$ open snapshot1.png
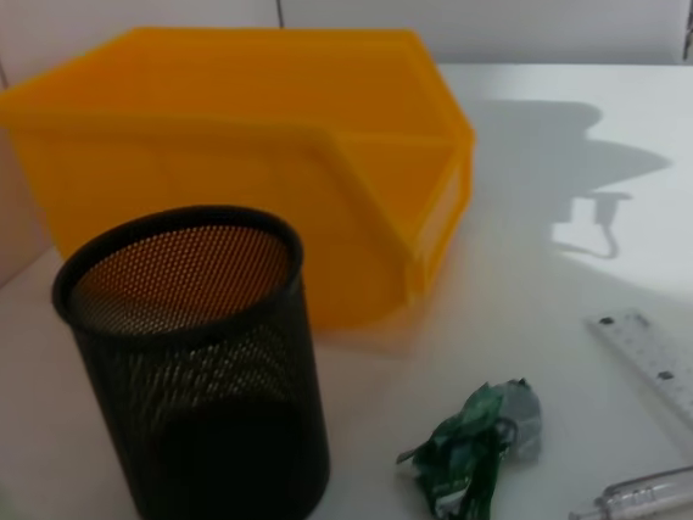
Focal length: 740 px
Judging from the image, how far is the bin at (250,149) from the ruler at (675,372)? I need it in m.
Approx. 0.212m.
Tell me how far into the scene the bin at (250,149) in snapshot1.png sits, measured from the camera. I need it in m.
Approx. 0.326m.
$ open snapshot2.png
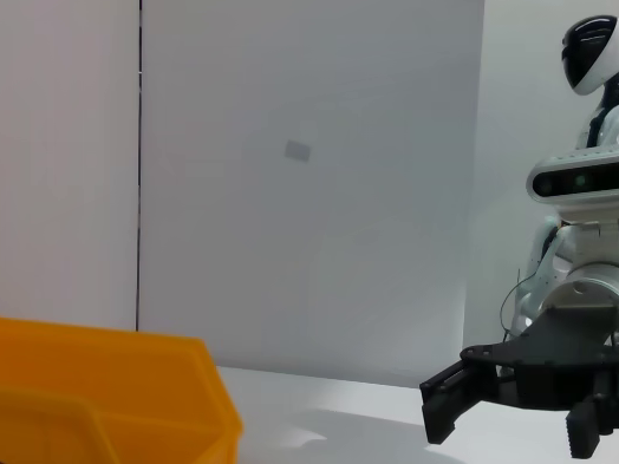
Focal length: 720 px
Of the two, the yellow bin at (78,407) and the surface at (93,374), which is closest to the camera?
The yellow bin at (78,407).
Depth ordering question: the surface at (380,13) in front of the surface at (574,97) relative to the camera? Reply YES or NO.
YES.
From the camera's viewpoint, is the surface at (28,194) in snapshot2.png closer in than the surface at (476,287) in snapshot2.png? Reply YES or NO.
YES.
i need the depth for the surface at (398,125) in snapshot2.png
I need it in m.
Approx. 0.812m.
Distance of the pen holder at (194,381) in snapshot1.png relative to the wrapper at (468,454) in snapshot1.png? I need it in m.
Approx. 0.110m.
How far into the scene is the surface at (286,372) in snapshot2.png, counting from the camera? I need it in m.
Approx. 0.865m.
